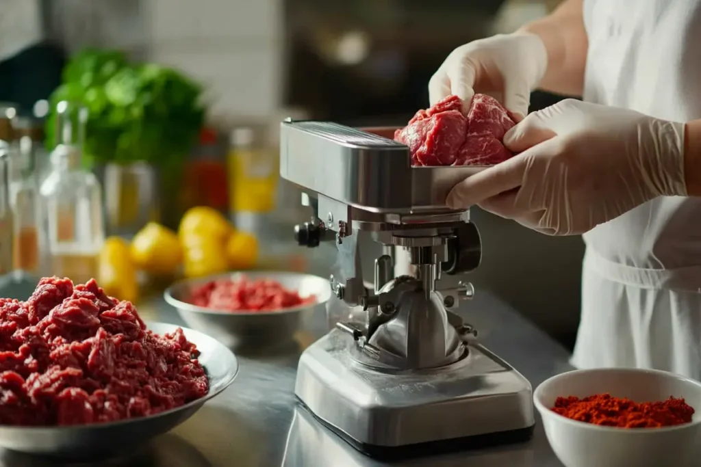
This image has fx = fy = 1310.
[request] Longest visible extent of the red spice in bowl at [623, 411] (inches)? Just the number.
[reply] 4.7
[request] Measure the bowl of chopped red meat at [250, 304] for me, longest side. (in inches) Just the number.
[reply] 7.4
[request] Verify: width of the glass bottle at [71, 202] > 7 inches? True or false?
[reply] false
[request] How much jaw opening does the white latex glove at [578, 169] require (inches)? Just the number.
[reply] 4.5
[request] So which is larger, the white latex glove at [578, 169] or else the meat grinder at [406, 313]?
[reply] meat grinder
